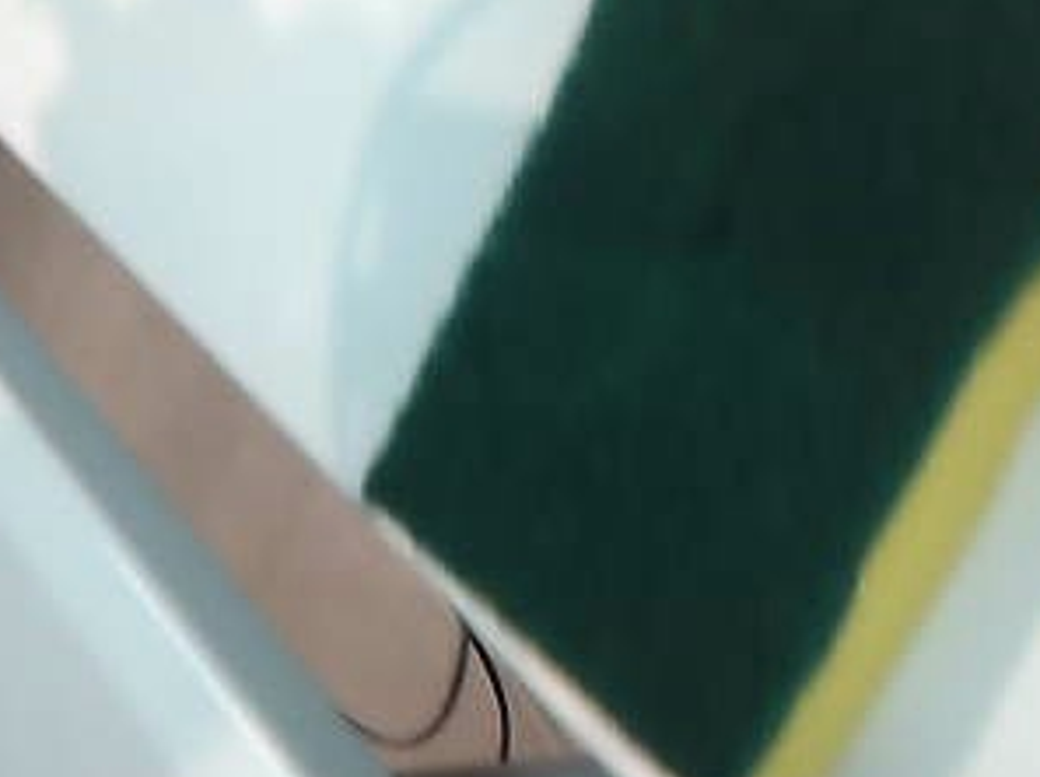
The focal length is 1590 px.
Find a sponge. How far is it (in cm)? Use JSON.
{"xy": [880, 120], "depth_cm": 17.2}
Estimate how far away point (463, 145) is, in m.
0.25
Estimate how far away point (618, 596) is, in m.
0.20
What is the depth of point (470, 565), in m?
0.21
